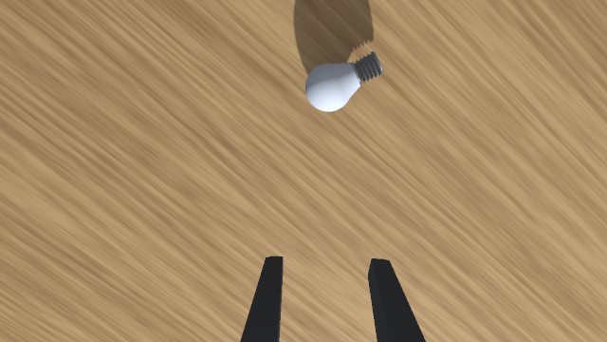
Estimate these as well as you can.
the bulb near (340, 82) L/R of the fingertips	Right
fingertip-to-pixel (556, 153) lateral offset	148mm to the right
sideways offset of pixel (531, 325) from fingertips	158mm to the right
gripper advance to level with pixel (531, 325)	68mm
